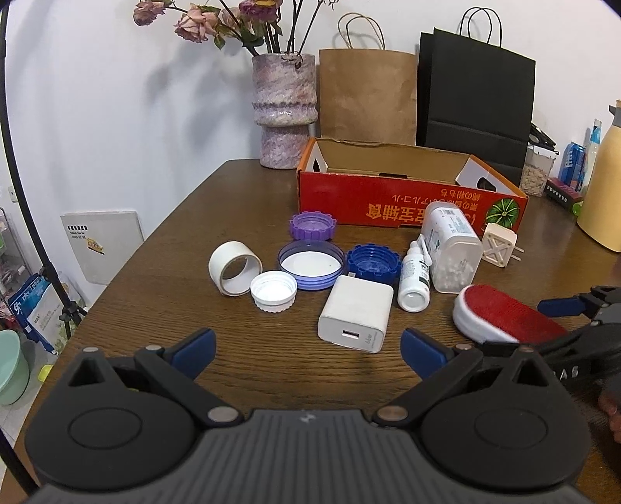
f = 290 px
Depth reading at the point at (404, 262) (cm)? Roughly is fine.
27 centimetres
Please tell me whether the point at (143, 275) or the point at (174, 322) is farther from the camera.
the point at (143, 275)
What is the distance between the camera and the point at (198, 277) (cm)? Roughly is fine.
28 centimetres
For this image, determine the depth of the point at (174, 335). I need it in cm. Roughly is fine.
22 centimetres
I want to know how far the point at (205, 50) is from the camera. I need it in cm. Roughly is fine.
52 centimetres
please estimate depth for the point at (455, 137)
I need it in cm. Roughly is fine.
49 centimetres
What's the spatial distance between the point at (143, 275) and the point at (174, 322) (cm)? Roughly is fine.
9 centimetres
